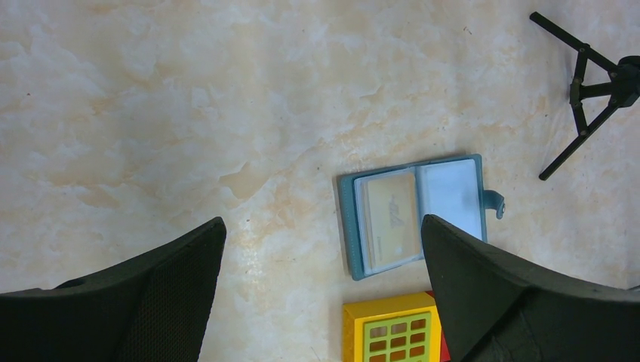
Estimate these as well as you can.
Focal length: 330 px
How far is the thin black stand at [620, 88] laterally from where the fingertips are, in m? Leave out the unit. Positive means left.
-0.304
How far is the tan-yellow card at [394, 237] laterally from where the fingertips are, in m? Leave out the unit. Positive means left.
-0.068
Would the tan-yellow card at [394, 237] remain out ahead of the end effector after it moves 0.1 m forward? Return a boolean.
false
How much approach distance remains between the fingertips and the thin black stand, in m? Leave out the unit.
0.206
